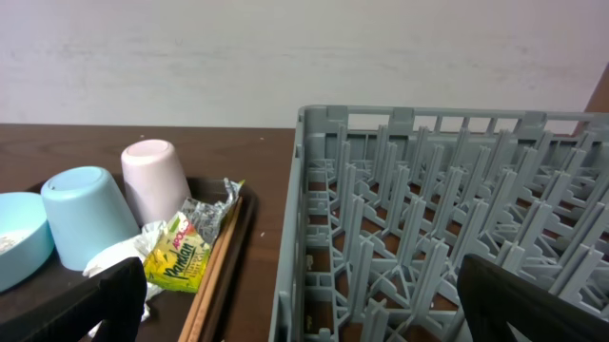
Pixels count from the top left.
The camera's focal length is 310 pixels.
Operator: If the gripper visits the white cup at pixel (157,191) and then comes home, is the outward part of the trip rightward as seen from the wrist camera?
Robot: No
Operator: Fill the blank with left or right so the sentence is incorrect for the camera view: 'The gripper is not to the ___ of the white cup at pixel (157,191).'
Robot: Right
